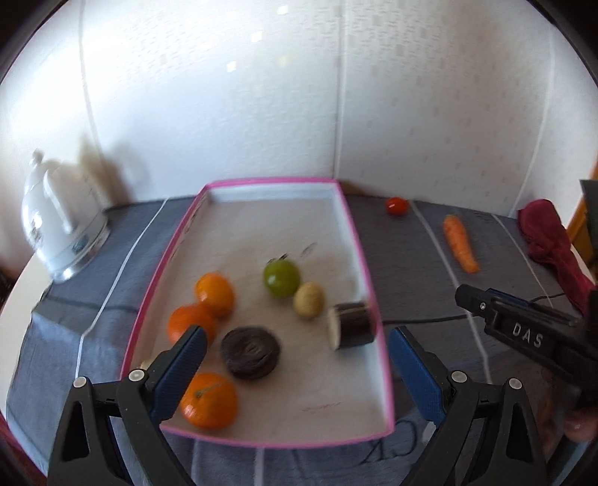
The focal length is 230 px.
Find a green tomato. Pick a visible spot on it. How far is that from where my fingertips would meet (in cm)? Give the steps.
Where the fingertips would meet: pixel (297, 320), depth ≈ 13.1 cm
Green tomato: pixel (281, 274), depth ≈ 18.7 cm
Forward = object depth - fingertip depth = 18.7 - 13.1 = 5.6 cm
Right of the fingertips ≈ -1.3 cm
Down from the fingertips ≈ -2.4 cm
Total distance = sqrt(forward^2 + right^2 + down^2) = sqrt(5.6^2 + (-1.3)^2 + (-2.4)^2) = 6.2 cm
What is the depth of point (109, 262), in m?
0.24
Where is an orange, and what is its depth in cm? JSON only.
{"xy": [208, 404], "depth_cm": 11.0}
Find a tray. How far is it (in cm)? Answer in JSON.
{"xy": [322, 397], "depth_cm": 14.2}
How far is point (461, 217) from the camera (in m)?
0.30
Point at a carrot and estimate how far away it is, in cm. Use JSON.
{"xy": [455, 233], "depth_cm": 23.8}
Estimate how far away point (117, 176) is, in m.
0.29
